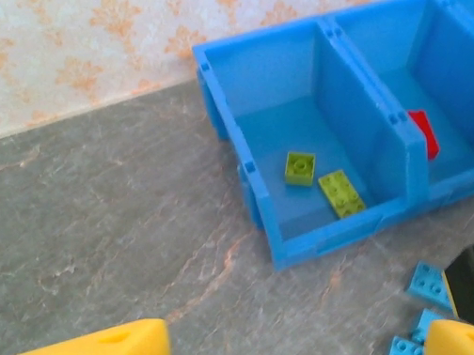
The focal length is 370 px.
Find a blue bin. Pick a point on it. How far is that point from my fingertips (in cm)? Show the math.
Where the fingertips would meet: pixel (296, 336), depth ≈ 9.4 cm
Blue bin: pixel (326, 86), depth ≈ 44.7 cm
Forward = object depth - fingertip depth = 44.7 - 9.4 = 35.3 cm
Right of the fingertips ≈ 4.1 cm
Down from the fingertips ≈ -17.2 cm
Distance = √(forward² + right² + down²) = √(35.3² + 4.1² + (-17.2)²) = 39.5 cm
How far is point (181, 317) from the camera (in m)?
0.36
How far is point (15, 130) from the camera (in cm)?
47.8
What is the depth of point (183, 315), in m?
0.36
